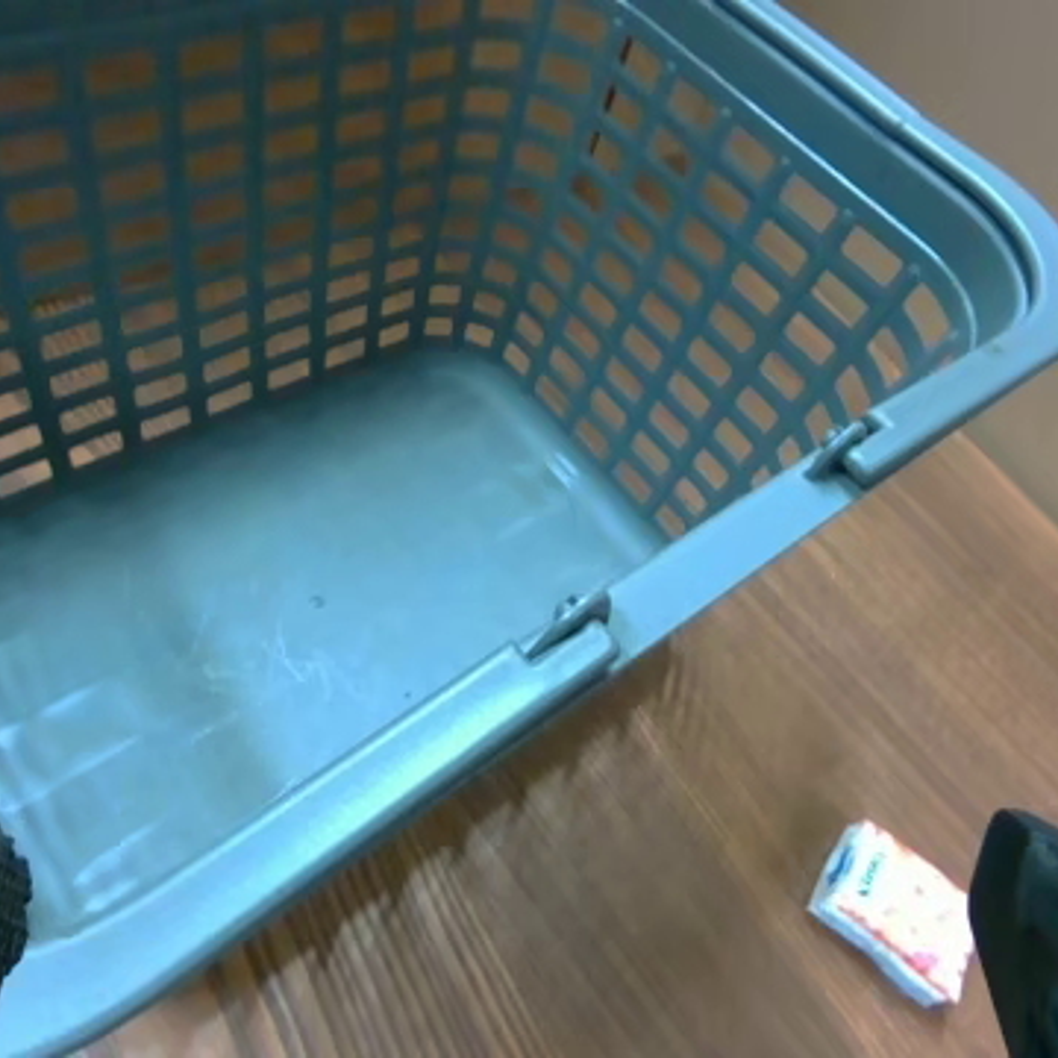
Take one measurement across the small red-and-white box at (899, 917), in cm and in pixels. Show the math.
Actual size ≈ 5.7 cm
Edge pixels: (865, 958), (940, 870)
Apparent size = √((940 − 865)² + (958 − 870)²) = 116 px
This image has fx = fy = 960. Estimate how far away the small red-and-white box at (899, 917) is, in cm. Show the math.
Depth = focal length × actual size / apparent size = 960 × 5.7 / 116 = 47.2 cm
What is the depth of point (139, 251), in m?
0.40
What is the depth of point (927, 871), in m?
0.46
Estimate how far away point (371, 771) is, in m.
0.17
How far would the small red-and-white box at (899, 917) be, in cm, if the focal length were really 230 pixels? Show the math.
Depth = focal length × actual size / apparent size = 230 × 5.7 / 116 = 11.3 cm
